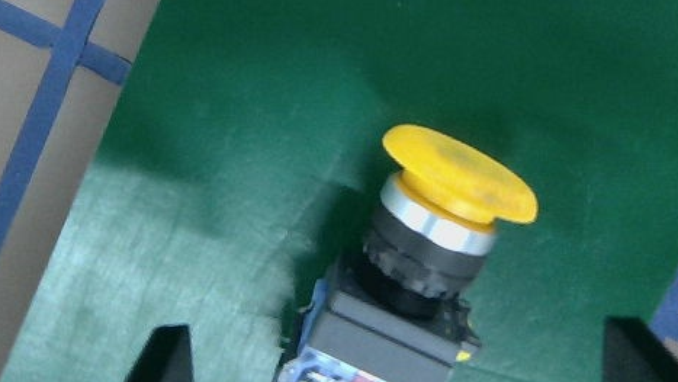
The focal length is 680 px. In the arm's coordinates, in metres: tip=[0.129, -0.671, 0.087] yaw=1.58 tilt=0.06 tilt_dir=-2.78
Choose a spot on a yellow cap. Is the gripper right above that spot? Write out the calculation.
Yellow cap: at (447, 172)
Where the gripper would land: (392, 334)
Gap right in the image ≈ 0.014 m
Gap up in the image ≈ 0.039 m
Image right, in the arm's axes = (cos(yaw), sin(yaw)) = (cos(1.58), sin(1.58)) = (-0.009, 1.000)
Image up, in the arm's axes = (-sin(yaw), cos(yaw)) = (-1.000, -0.009)
Move = gap right · image right + gap up · image up = 0.014 · (-0.009, 1.000) + 0.039 · (-1.000, -0.009) = (-0.039, 0.014) m
New position = tip + move = (0.129, -0.671) + (-0.039, 0.014) = (0.090, -0.657) m
Distance to move = √((-0.039)² + 0.014²) = 0.041 m
Lined up (within 0.02 m)? 0.041 ≥ 0.02, so no
